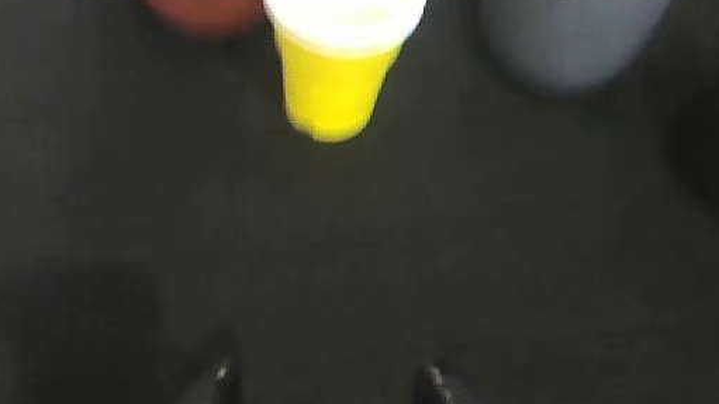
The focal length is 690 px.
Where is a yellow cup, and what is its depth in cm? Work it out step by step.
Position in the image: (338, 31)
Endpoints: (272, 27), (415, 27)
Size in pixels = 415 - 272 = 143 px
True size ≈ 6.2 cm
Distance from the camera = focal length × true size / size in pixels = 690 × 6.2 / 143 = 29.9 cm
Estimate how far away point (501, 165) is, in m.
0.358
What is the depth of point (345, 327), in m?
0.312
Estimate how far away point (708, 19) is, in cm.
41.8
